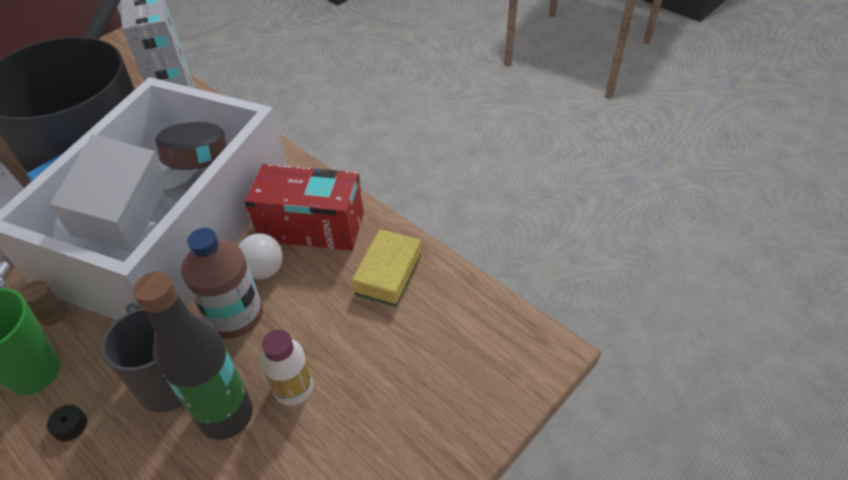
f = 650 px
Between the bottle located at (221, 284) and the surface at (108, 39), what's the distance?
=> 75.2cm.
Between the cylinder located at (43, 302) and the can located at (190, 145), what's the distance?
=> 24.9cm.
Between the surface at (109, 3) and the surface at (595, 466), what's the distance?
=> 125.9cm.
